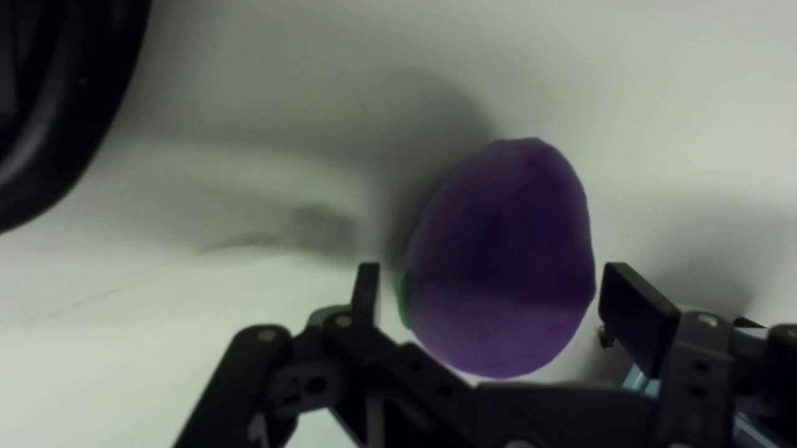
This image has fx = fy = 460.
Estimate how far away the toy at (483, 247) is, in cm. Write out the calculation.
Real size: about 5.7 cm
Edge pixels: (422, 218), (592, 300)
Size in the image = sqrt((592 - 422)^2 + (300 - 218)^2) = 189 px
Distance = focal length * real size / size in the image = 460 * 5.7 / 189 = 13.9 cm
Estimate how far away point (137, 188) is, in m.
0.134
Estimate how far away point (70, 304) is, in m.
0.139
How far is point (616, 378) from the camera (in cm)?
28.9
